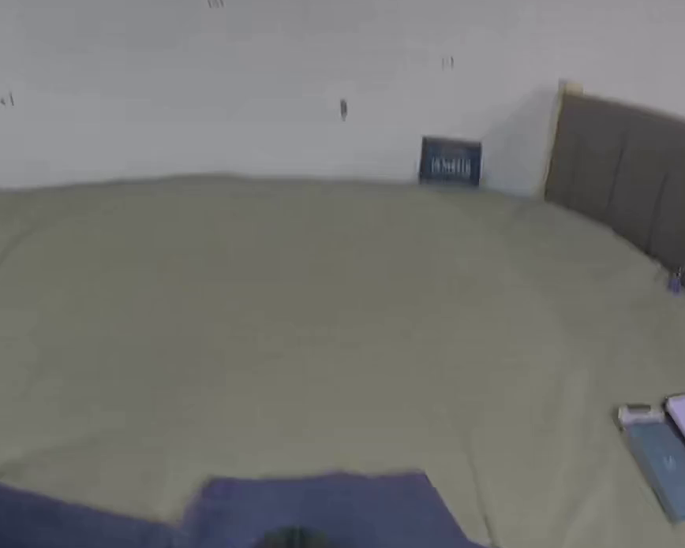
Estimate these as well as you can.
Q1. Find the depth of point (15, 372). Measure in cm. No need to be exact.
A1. Its depth is about 38 centimeters.

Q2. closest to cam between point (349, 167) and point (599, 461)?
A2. Point (599, 461) is closest.

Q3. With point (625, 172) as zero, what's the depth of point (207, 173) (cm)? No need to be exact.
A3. About 32 centimeters.

